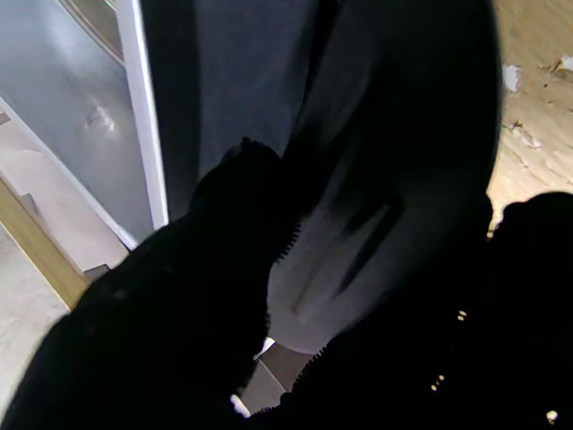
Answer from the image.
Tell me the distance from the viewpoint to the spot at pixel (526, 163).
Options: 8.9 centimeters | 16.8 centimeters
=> 16.8 centimeters
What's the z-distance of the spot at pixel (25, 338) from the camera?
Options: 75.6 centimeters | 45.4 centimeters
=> 45.4 centimeters
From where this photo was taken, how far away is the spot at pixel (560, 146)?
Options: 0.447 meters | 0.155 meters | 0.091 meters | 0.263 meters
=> 0.155 meters
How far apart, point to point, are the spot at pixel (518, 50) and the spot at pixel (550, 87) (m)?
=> 0.016 meters
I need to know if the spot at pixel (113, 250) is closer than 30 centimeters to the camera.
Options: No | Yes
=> No
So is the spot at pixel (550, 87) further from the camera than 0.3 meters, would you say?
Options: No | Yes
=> No
